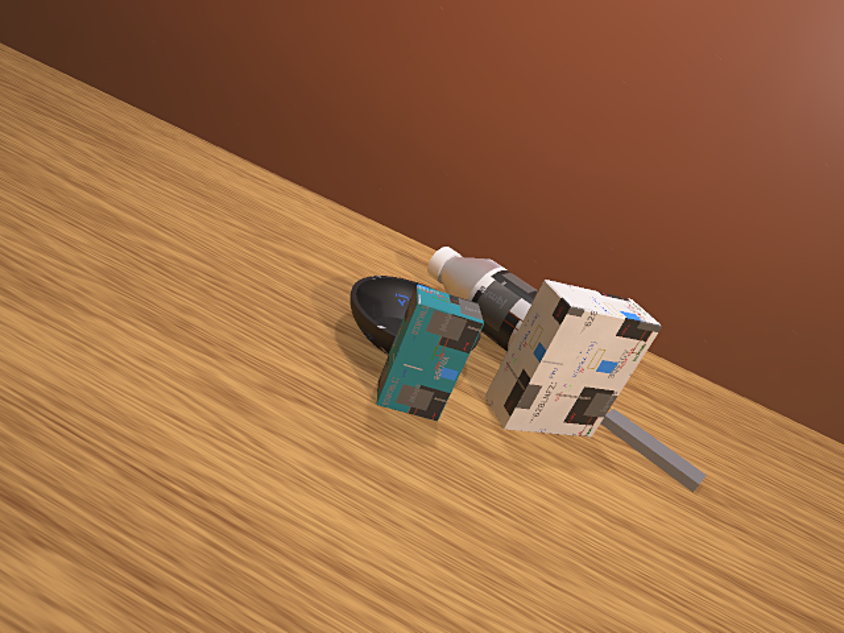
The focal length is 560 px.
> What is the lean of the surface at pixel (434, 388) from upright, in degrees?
about 0 deg
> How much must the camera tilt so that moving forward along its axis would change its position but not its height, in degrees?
about 26 deg
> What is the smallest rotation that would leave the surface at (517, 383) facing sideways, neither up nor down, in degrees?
about 0 deg
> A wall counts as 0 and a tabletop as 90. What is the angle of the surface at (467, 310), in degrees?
about 89 deg
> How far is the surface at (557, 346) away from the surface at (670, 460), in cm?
about 13.0cm
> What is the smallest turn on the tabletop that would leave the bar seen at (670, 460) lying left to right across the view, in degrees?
about 42 deg
